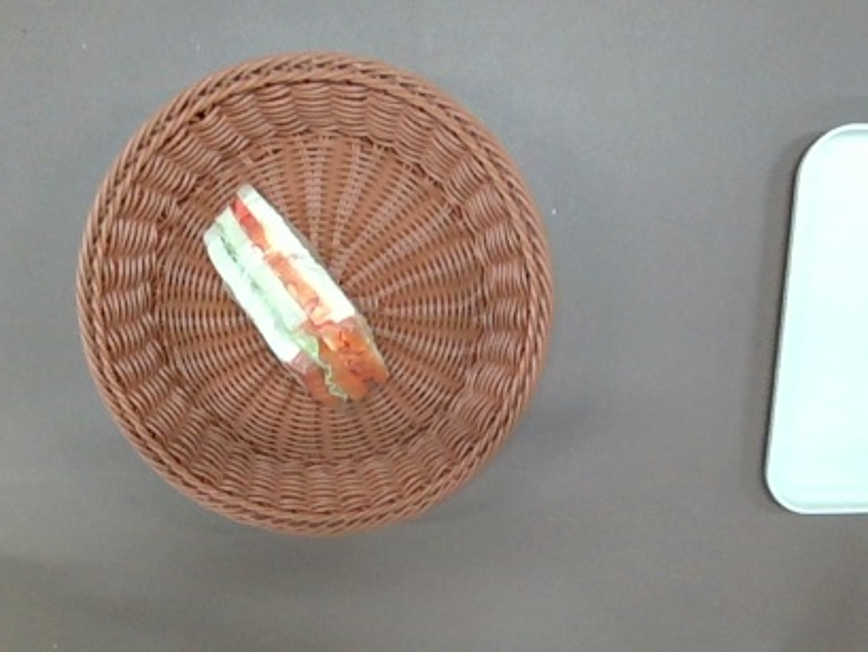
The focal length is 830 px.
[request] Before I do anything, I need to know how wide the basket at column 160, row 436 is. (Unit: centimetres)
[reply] roughly 28.9 cm
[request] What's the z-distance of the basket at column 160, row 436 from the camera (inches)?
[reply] roughly 20.9 in
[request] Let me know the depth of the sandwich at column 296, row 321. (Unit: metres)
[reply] roughly 0.444 m
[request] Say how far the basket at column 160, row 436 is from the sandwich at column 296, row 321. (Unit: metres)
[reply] roughly 0.144 m
